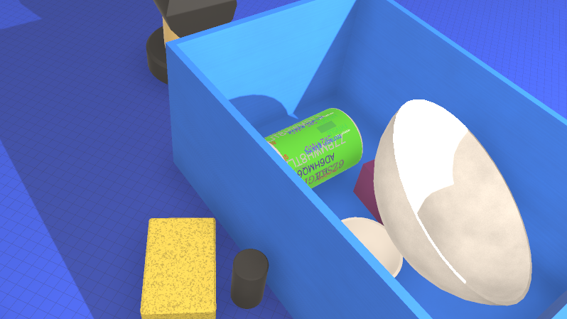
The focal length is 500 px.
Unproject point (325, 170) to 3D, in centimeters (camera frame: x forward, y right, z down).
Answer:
(54.3, 4.6, 1.2)

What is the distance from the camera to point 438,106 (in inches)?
19.33

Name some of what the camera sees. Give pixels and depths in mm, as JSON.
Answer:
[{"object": "sponge", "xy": [180, 273], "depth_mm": 462}, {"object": "bowl", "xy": [450, 207], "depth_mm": 521}, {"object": "can", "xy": [320, 146], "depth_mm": 535}, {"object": "cylinder", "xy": [249, 278], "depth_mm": 435}]

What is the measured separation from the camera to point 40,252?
491mm

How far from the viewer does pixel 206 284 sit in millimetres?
457

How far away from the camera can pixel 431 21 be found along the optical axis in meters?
0.87

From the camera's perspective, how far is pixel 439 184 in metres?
0.52

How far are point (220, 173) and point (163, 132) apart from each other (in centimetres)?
17.1

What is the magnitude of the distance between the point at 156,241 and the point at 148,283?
0.04 m

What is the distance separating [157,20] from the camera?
776mm

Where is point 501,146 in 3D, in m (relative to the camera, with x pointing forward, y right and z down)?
(0.516, 0.225, -0.013)

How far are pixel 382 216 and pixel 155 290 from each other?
21.3 centimetres

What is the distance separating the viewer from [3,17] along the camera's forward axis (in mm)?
734

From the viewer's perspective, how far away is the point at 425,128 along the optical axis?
19.87 inches

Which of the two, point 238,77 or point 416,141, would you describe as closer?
point 416,141

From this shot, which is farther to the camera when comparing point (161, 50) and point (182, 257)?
point (161, 50)

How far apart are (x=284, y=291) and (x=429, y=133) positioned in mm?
215
